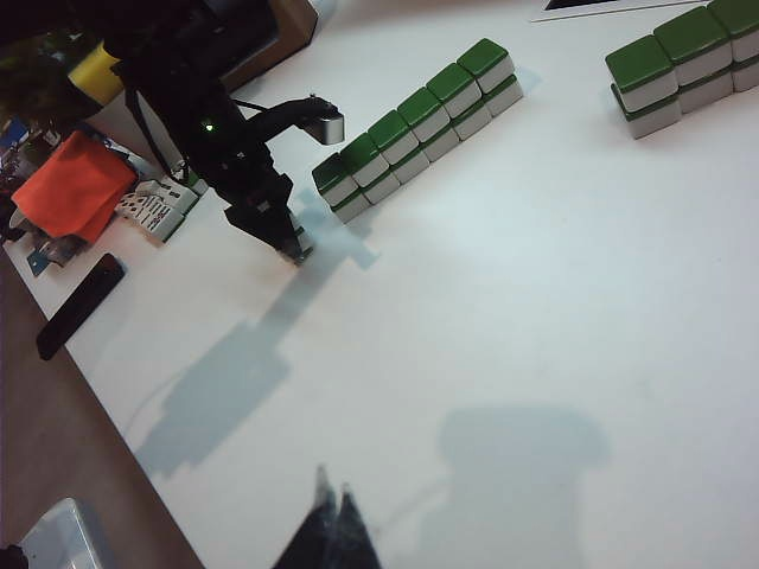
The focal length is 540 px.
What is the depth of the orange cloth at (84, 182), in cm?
83.1
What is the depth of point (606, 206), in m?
0.358
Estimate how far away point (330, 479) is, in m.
0.356
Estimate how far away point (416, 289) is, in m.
0.411
